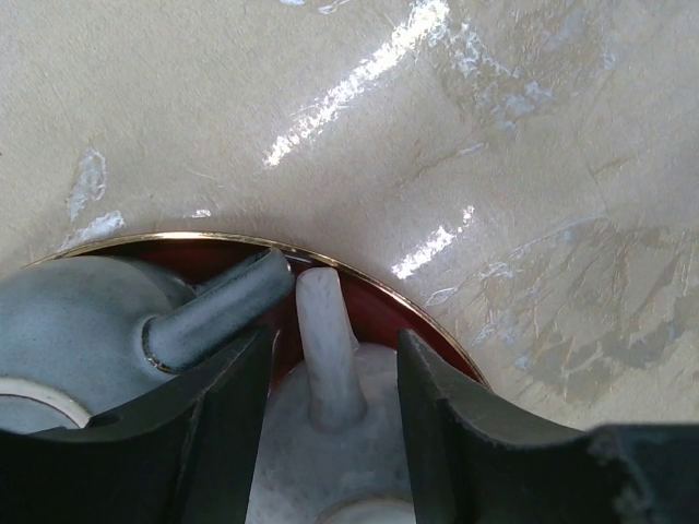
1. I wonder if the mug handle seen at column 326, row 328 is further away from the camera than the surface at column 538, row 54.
no
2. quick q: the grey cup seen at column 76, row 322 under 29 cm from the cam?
yes
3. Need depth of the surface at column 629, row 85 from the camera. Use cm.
around 19.5 cm
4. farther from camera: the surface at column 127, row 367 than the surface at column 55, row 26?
no
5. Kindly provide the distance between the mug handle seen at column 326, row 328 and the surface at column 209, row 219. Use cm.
around 8.9 cm
